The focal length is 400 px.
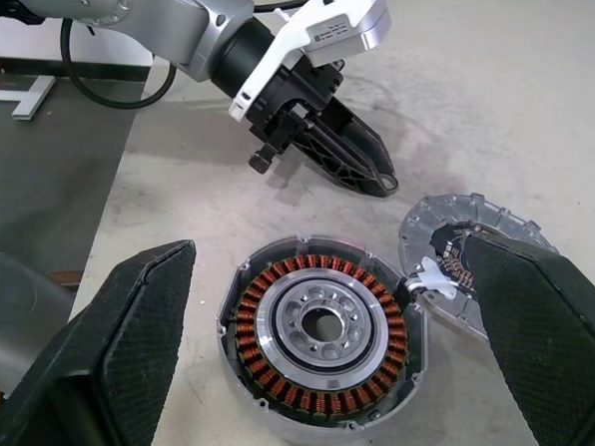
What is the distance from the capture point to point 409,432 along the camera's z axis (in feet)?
0.570

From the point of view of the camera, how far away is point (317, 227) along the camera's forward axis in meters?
0.250

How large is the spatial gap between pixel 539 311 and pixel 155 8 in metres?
0.234

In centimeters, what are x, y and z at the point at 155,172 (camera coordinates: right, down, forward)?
(-9.7, -3.5, 26.6)

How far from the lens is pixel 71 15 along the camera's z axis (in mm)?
221

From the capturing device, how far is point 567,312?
6.5 centimetres

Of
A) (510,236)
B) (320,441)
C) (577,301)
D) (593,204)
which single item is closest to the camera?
(577,301)

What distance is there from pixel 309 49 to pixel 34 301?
0.323m

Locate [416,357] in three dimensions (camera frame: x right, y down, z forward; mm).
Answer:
(53, 60, 174)

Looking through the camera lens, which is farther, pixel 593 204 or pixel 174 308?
pixel 593 204

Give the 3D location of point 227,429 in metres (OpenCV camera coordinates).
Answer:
(-0.030, 0.088, 0.166)

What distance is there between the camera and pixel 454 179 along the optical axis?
302 millimetres

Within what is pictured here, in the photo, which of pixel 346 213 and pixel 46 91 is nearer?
pixel 346 213

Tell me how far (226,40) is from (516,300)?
22.0 centimetres

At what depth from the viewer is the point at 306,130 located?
9.66 inches

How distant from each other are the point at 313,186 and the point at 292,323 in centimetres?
12.3

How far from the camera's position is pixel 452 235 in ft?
0.720

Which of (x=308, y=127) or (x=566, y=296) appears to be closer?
(x=566, y=296)

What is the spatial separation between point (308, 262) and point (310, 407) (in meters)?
0.071

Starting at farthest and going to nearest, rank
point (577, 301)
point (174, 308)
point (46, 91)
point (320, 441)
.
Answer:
point (46, 91) > point (320, 441) > point (174, 308) > point (577, 301)

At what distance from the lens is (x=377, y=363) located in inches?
6.61

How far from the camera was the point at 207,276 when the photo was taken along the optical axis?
216 millimetres
